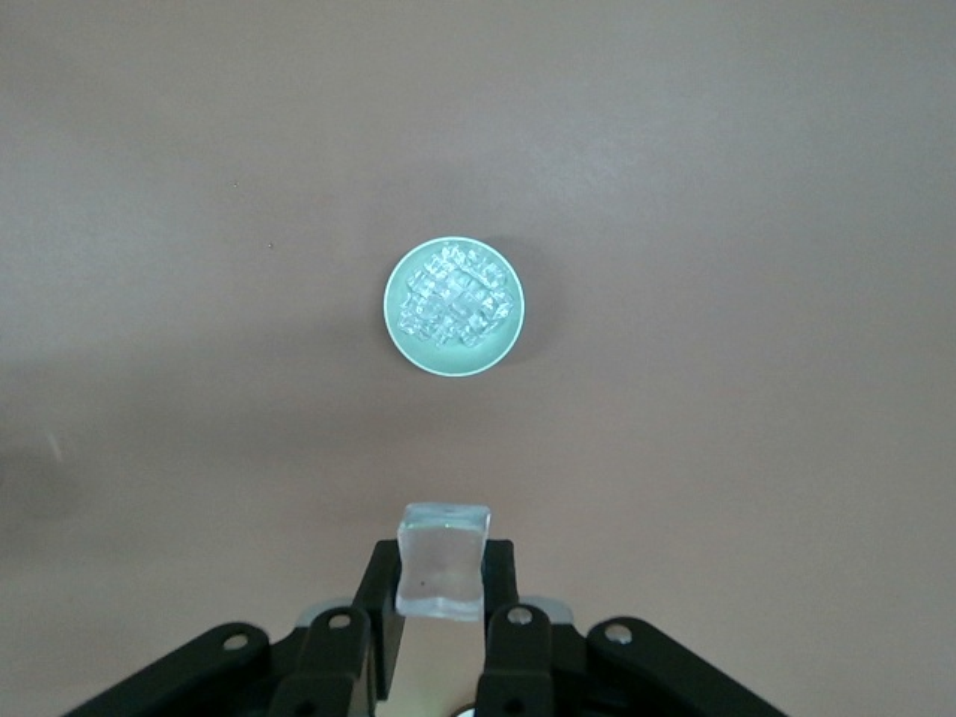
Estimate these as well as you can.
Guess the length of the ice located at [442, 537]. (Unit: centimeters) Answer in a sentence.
It's about 3.0 centimeters long.

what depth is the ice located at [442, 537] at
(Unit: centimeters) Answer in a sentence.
I'd say 15.4 centimeters.

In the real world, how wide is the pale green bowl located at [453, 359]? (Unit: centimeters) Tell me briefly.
Best guess: 13.4 centimeters.

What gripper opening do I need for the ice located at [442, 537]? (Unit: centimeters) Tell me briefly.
Roughly 2.0 centimeters.

